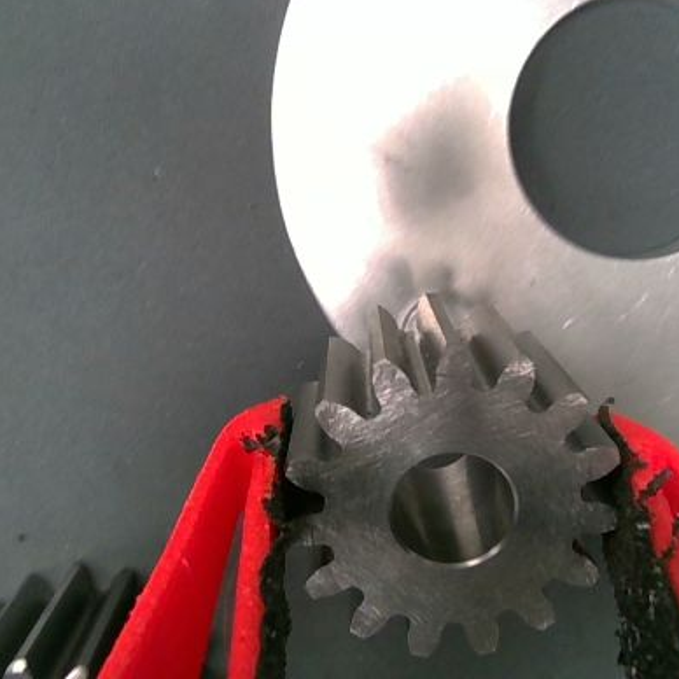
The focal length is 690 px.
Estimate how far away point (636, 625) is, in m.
0.08
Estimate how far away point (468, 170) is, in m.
0.13
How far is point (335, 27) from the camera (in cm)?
12.3
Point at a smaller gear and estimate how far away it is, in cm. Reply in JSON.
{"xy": [450, 447], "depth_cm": 8.1}
